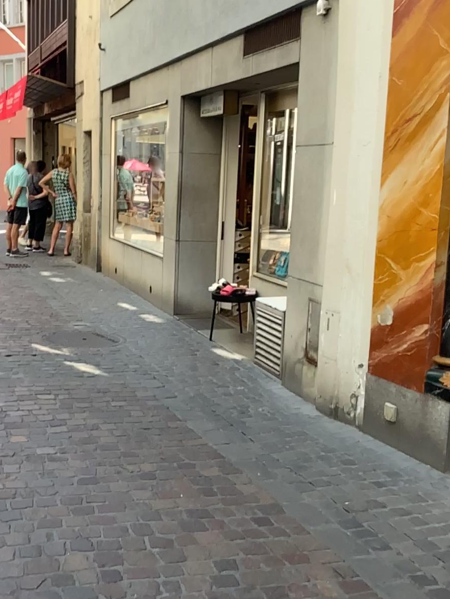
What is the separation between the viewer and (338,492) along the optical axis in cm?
379

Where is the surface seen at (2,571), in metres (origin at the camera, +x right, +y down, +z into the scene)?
(-0.78, 0.96, 2.79)

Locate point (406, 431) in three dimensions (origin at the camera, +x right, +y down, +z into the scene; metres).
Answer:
(0.96, 0.70, 4.34)

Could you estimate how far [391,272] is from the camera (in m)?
4.36

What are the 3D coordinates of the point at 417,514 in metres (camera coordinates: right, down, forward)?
(0.84, 0.94, 3.57)

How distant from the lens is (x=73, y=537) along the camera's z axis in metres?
3.10

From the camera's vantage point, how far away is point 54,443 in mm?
4181

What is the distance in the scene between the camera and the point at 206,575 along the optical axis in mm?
2882

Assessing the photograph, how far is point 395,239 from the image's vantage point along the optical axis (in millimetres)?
4327

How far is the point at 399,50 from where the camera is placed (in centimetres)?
423

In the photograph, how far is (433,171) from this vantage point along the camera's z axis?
416cm

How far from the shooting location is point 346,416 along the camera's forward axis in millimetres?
4918

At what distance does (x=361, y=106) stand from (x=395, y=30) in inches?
18.6
